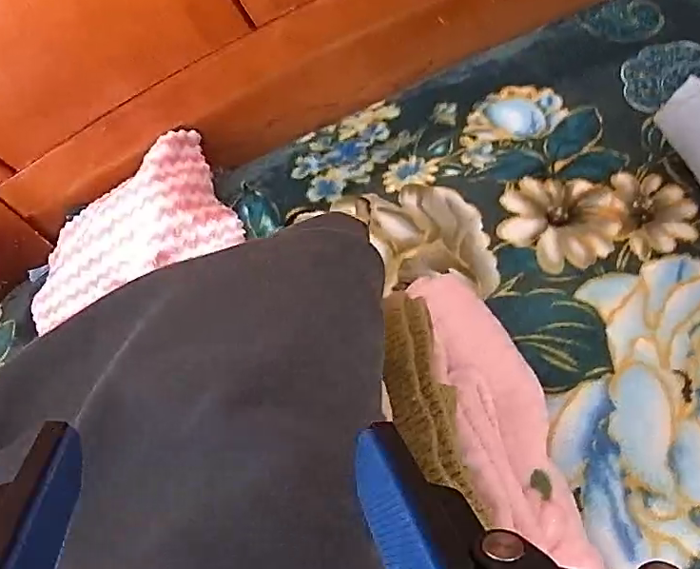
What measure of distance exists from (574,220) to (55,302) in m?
0.451

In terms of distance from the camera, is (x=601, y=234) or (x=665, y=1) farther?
(x=665, y=1)

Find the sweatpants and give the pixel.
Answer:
[219, 467]

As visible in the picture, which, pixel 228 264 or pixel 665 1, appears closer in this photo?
pixel 228 264

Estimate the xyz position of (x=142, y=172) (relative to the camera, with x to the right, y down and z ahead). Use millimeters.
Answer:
(-183, -101, 491)

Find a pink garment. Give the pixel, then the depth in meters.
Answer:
(490, 420), 0.291 meters

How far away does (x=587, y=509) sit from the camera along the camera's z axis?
0.303 metres

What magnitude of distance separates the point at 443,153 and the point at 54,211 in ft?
1.250

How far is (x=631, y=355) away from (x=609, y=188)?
0.420ft

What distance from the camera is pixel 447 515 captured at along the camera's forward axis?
0.090m

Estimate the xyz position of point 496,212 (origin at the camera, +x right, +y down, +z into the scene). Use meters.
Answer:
(0.111, -0.052, 0.426)

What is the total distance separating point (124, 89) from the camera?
0.457 m

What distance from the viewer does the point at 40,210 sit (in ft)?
1.720

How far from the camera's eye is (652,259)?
14.31 inches

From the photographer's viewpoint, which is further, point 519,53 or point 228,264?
point 519,53

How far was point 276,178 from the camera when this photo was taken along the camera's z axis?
53.0 cm

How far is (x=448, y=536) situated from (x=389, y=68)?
50.1cm

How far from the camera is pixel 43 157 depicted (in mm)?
479

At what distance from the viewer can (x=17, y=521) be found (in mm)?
75
